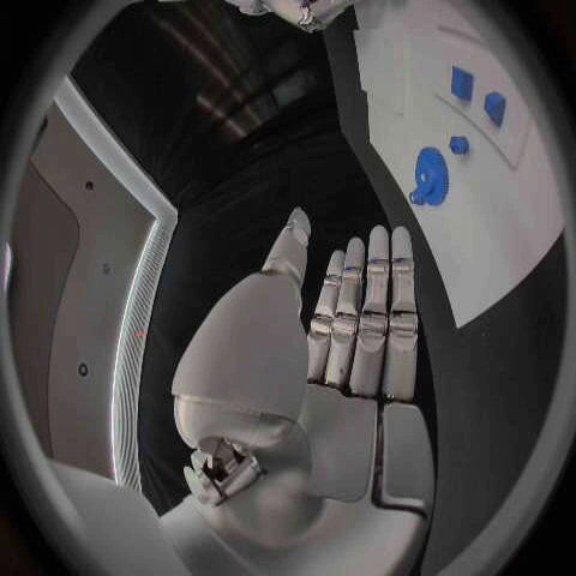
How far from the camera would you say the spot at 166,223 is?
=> 138.7cm
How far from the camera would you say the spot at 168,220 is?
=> 140.9cm
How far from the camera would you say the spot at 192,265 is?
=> 106.3cm
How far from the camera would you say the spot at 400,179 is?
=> 22.6cm
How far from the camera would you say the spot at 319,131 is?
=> 81.3cm
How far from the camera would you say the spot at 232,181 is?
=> 110.4cm
